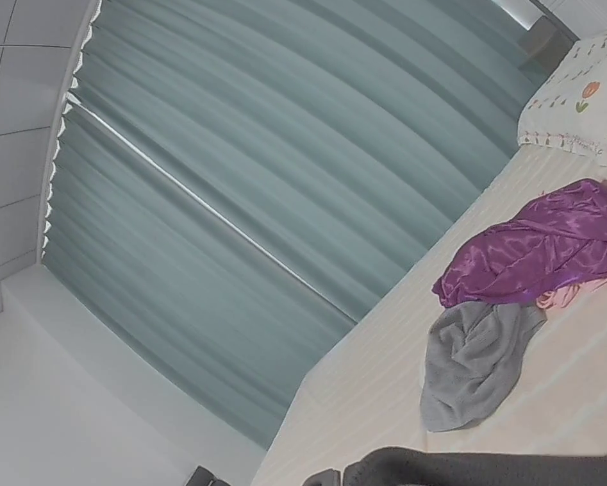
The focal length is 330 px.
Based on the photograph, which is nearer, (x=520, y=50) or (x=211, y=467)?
(x=520, y=50)

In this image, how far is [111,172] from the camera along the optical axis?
215.2cm

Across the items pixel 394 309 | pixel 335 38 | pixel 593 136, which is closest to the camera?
pixel 593 136

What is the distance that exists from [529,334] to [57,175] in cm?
311.6

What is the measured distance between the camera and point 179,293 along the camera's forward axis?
7.485ft

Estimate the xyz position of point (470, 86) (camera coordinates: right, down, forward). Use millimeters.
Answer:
(725, -731, 1347)

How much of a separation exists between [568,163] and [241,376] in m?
2.354

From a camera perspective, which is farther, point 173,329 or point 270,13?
point 173,329

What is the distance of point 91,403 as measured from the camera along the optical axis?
2344mm

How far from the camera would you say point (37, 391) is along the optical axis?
2.203 m

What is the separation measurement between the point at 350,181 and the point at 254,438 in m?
2.286

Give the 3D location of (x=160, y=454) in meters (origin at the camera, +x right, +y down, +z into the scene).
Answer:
(-1.234, 1.689, 2.293)

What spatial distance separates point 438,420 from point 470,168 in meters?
1.332

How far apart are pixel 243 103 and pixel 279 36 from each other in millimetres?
384

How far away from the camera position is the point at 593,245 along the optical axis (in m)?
0.338

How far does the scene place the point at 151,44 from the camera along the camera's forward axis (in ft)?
5.833

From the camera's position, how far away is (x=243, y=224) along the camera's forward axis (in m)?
1.931

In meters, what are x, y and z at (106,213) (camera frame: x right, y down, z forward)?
(-1.440, -0.255, 2.289)

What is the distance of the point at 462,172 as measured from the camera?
146.1 cm

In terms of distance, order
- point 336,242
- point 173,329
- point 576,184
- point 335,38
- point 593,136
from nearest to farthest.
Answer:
point 576,184
point 593,136
point 335,38
point 336,242
point 173,329

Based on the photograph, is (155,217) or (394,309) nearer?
(394,309)

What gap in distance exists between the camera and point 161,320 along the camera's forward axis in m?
2.445

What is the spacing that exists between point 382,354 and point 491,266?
53.3 cm
